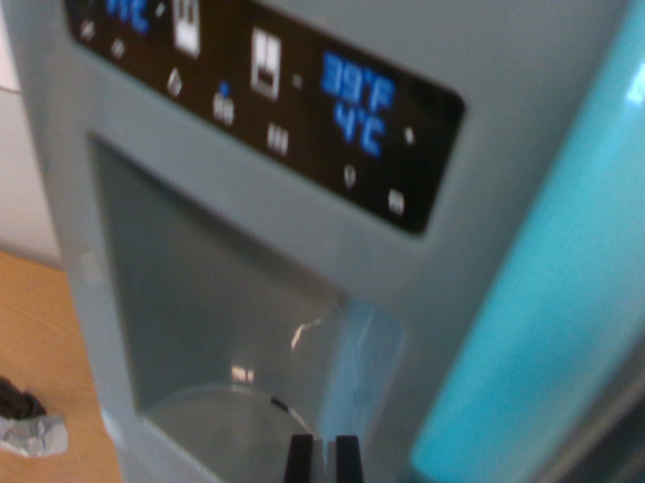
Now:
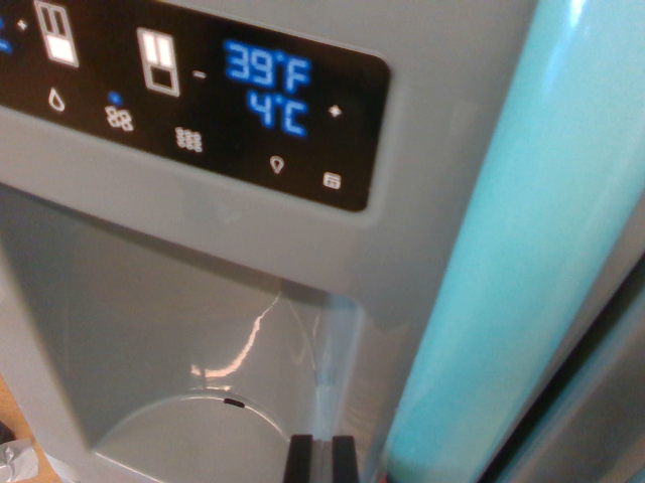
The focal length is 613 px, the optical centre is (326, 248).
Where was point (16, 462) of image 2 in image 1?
[47, 436]
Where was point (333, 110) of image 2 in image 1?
moved
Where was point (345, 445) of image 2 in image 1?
on the gripper
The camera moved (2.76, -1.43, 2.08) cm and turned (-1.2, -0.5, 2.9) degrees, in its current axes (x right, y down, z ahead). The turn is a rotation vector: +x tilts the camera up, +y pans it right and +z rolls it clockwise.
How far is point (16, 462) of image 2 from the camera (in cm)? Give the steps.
In image 1: (47, 436)
Lens distortion: small
Corrected for the turn = (47, 436) rotated by (1.2, 0.5, -2.9) degrees = (65, 435)
Shift in x = 65 - 16 = 49 px
Pixels from centre = 65 - 326 = -261 px
Depth = (focal length * move right - pixels from centre * move ahead) / shift = (613 * 2.76 - (-261) * 2.08) / 49 = (1691.88 - (-542.88)) / 49 = 2234.76 / 49 = 45.6 cm
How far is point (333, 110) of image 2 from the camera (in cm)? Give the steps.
In image 1: it moved, so can't triangulate
Depth by eye ≈ 11.2 cm
